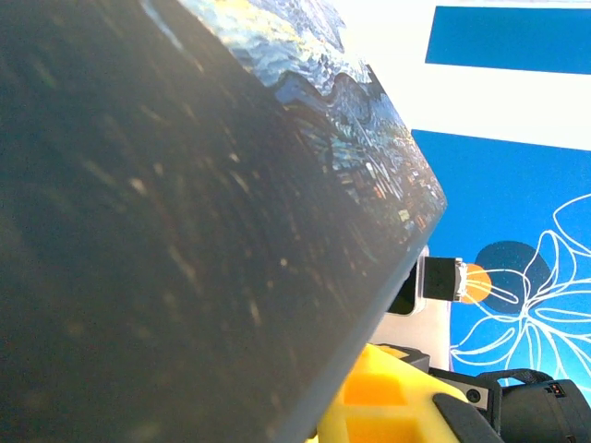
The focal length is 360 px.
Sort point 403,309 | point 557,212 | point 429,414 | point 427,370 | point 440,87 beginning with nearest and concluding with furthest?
point 429,414
point 427,370
point 403,309
point 557,212
point 440,87

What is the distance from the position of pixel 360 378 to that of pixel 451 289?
0.472ft

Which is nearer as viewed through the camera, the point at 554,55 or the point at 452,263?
the point at 452,263

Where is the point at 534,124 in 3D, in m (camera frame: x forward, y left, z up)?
(0.553, -0.366, 0.149)

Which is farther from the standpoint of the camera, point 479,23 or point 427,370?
point 479,23

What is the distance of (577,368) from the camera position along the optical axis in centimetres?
51.7

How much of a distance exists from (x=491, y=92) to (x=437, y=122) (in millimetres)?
93

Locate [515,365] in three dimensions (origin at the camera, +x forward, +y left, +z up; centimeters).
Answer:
(53.8, -32.9, -21.7)

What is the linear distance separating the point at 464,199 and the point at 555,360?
0.875 feet

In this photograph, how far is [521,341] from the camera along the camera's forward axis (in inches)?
21.22

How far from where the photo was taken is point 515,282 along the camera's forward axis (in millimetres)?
547

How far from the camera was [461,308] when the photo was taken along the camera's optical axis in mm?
564

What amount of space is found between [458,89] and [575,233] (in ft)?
0.925

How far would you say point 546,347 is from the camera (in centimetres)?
53.0

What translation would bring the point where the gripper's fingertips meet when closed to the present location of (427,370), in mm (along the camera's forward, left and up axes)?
(61, -55, -29)

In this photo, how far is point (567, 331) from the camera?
1.717 ft

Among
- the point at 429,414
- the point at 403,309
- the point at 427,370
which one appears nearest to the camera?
the point at 429,414

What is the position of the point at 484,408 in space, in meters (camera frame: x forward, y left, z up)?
(0.166, -0.087, -0.087)

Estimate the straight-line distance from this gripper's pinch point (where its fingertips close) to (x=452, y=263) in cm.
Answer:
13.3

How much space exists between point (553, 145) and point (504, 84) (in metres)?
0.120

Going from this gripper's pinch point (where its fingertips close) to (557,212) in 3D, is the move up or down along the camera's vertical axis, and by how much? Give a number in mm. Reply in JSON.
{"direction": "up", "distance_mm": 47}

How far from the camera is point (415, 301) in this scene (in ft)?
0.631

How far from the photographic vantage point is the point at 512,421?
0.205 meters

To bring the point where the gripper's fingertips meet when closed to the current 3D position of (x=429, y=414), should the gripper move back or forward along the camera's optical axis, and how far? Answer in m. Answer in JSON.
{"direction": "back", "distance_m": 0.037}

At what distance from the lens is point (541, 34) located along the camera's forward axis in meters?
0.556

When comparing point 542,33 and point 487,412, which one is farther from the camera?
point 542,33
